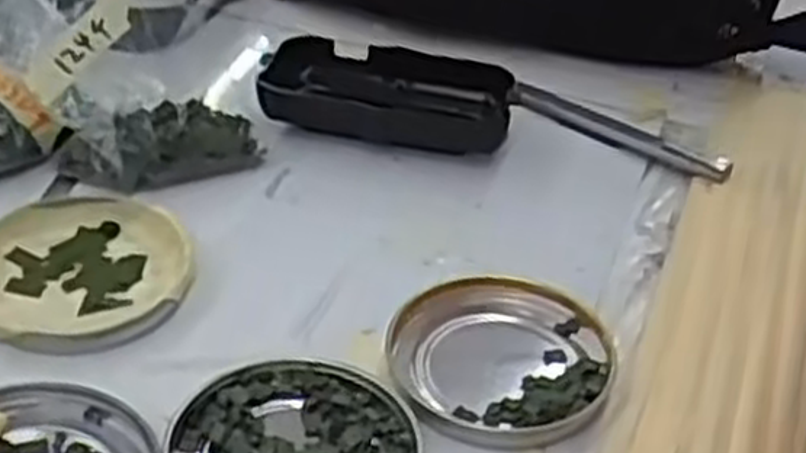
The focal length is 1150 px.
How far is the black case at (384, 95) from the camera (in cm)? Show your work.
Opposite edges: (257, 77), (511, 115)
Real size ≈ 11.6 cm
Size in pixels = sqrt((511 - 257)^2 + (115 - 77)^2) = 257 px
Distance = focal length * real size / size in pixels = 1150 * 11.6 / 257 = 51.9 cm
